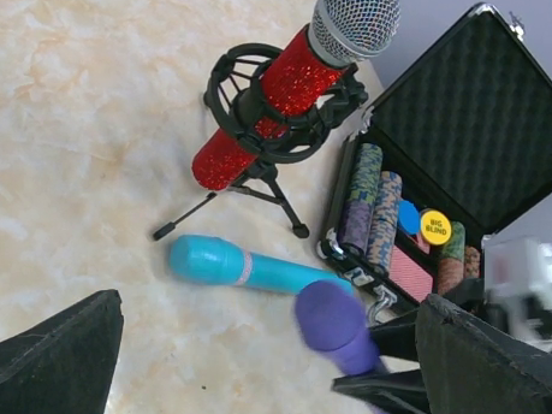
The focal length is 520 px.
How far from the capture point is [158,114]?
1.785 feet

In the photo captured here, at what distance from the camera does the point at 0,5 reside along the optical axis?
0.474m

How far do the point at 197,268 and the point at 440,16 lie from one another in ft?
2.106

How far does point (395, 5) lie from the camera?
31.5 centimetres

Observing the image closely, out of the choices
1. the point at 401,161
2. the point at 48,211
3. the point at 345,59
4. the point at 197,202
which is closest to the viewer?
the point at 345,59

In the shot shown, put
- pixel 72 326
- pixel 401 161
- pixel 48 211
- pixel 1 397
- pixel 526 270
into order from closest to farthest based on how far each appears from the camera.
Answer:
pixel 1 397
pixel 72 326
pixel 526 270
pixel 48 211
pixel 401 161

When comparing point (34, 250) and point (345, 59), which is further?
point (34, 250)

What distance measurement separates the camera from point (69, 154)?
0.460 meters

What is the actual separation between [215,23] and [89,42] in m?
0.190

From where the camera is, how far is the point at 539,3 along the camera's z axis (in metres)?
0.772

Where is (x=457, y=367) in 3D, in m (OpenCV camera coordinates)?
(0.040, 0.036, 0.114)

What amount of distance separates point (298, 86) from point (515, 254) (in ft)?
0.568

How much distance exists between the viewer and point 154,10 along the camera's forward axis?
601 millimetres

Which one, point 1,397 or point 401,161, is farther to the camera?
point 401,161

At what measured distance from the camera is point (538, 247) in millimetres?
307

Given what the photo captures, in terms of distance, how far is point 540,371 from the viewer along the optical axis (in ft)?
0.291

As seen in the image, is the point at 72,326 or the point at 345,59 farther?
the point at 345,59

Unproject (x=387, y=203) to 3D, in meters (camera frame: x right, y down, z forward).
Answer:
(0.144, -0.003, 0.680)

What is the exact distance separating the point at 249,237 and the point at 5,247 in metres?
0.246

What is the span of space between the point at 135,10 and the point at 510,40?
459mm

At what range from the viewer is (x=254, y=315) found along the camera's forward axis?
52.5cm

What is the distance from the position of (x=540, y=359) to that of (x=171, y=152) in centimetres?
47.5

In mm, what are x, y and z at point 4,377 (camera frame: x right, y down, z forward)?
(-45, 28, 83)
